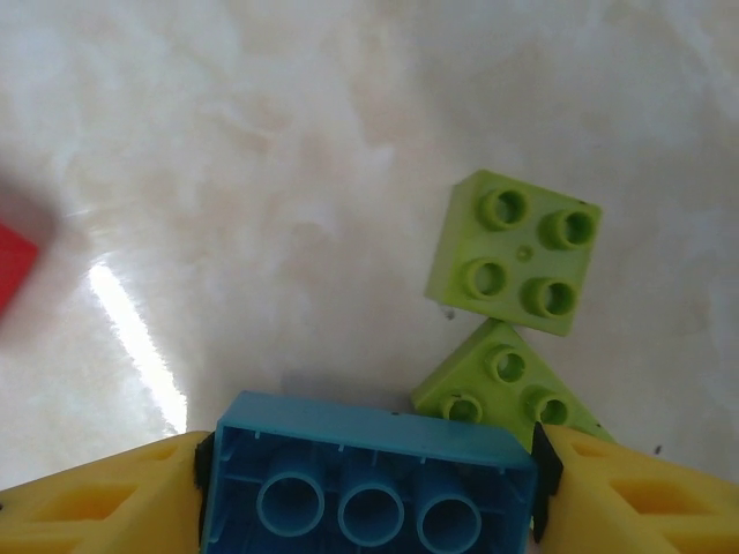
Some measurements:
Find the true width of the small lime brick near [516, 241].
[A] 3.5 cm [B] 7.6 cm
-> [A] 3.5 cm
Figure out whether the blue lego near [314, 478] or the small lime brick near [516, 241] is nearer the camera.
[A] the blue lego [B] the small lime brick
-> [A] the blue lego
